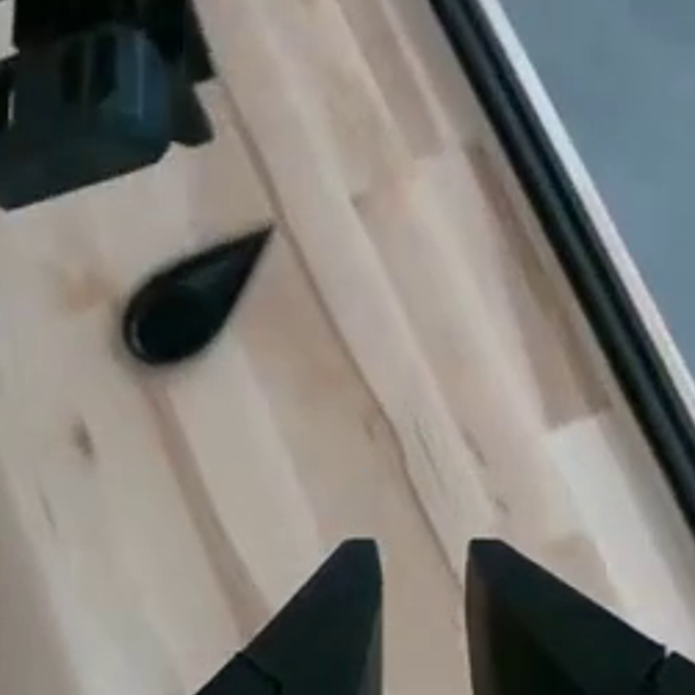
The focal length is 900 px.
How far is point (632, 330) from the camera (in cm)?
49.3
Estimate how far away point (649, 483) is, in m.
0.48
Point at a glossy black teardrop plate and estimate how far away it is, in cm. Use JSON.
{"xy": [181, 303], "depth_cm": 46.2}
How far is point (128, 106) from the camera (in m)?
0.23
